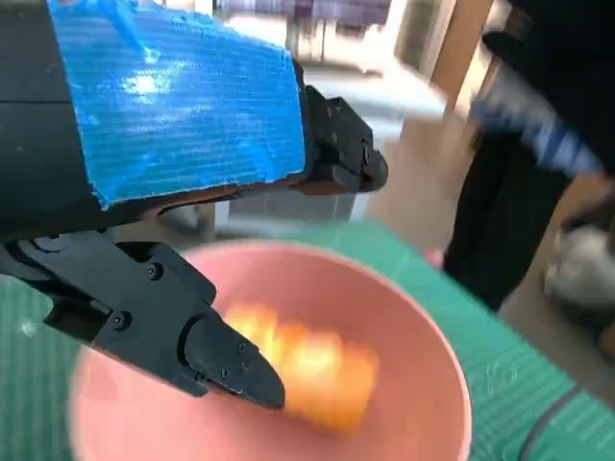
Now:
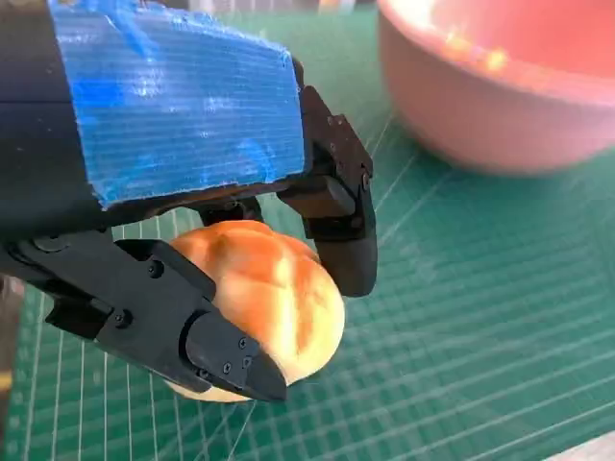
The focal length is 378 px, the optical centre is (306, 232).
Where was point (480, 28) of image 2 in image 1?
[284, 314]
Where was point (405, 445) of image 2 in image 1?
out of view
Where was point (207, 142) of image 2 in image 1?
moved
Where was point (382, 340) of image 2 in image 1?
out of view
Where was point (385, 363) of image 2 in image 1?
out of view
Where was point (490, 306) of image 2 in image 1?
out of view
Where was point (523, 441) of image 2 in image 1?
out of view
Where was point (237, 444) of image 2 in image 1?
out of view
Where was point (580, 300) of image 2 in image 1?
out of view
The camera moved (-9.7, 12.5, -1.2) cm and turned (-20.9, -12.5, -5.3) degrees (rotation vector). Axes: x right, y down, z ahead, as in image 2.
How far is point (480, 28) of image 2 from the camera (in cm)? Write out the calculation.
Same point in image 1: (284, 314)
Lens distortion: small
Without the rotation = (284, 314) rotated by (20.9, 12.5, 5.3) degrees = (367, 176)
Shift in y = 176 - 28 = 148 px
Pixels from centre = 176 - 232 = -56 px
Depth = (focal length · move down - pixels from centre · move ahead) / shift = (378 · 12.5 - (-56) · (-1.2)) / 148 = (4725 - 67.2) / 148 = 4657.8 / 148 = 31.5 cm
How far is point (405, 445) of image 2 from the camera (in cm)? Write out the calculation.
Same point in image 1: out of view, so can't triangulate
Estimated depth ≈ 16.3 cm
